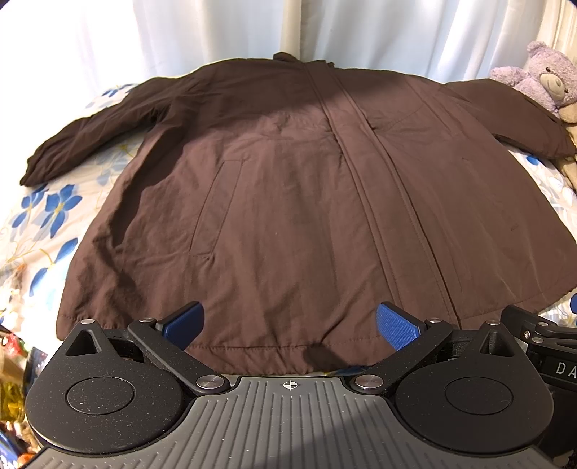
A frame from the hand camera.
<question>please estimate depth for the large dark brown jacket at (x=288, y=201)
a) 47.9 cm
b) 27.4 cm
c) 83.6 cm</question>
<answer>b</answer>
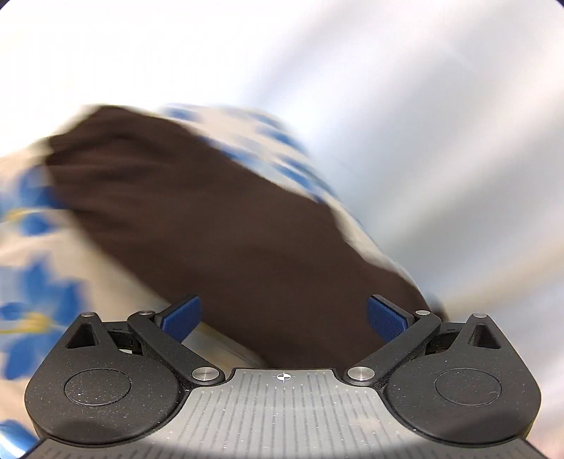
<question>please estimate depth for point (x=274, y=53)
a) 41.5 cm
b) 75.6 cm</question>
<answer>a</answer>
